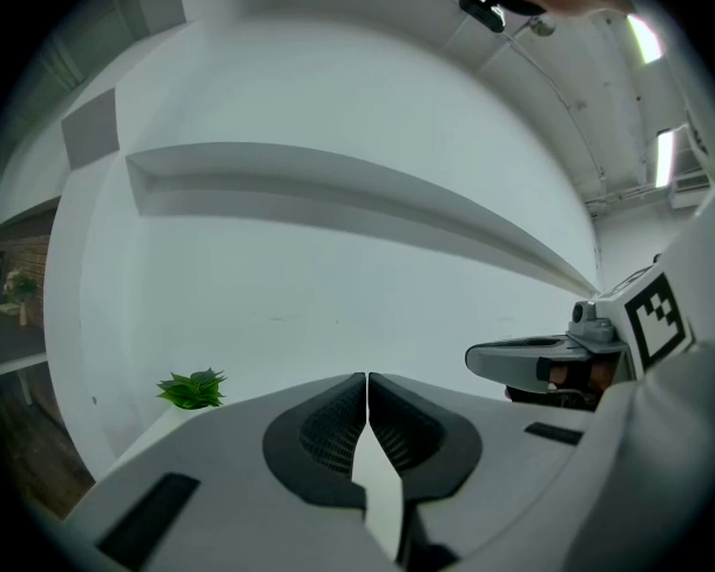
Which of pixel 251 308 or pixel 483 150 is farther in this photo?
pixel 483 150

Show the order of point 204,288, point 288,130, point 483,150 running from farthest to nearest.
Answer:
1. point 483,150
2. point 204,288
3. point 288,130

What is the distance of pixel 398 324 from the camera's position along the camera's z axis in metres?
0.601

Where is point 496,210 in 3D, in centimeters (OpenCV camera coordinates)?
(54.3, -29.7, 55.7)

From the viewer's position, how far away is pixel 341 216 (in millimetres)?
560

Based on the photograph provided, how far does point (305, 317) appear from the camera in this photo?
0.520 meters

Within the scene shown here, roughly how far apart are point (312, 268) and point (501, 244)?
977 millimetres

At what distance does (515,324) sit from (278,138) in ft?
4.460

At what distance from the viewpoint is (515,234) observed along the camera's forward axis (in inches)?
26.82

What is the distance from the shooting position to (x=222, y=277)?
1.503 feet

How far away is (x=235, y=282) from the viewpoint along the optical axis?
46.9 cm

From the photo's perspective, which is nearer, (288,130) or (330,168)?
(288,130)

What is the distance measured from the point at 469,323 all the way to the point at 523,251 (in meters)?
0.702

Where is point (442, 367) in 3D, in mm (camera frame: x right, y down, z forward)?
(345, 335, 648)

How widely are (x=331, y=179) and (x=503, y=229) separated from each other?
0.786 m

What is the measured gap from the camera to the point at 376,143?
1.394ft

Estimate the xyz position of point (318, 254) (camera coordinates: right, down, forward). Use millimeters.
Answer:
(-120, -98, 539)

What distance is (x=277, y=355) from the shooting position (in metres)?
0.491

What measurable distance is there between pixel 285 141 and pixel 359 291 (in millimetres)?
478

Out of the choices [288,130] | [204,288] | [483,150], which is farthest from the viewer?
[483,150]

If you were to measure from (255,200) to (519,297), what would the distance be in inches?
54.13

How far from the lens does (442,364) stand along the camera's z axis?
0.648m
